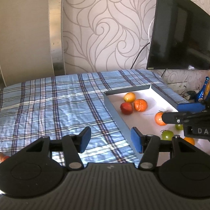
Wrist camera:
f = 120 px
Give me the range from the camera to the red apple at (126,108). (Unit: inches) 12.0 inches
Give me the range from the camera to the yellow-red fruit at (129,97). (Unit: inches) 13.6 inches
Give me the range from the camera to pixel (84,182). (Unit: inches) 1.9 inches
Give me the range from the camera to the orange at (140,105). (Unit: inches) 12.3 inches
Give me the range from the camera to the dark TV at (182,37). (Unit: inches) 22.4 inches
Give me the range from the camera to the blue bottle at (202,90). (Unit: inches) 36.2 inches
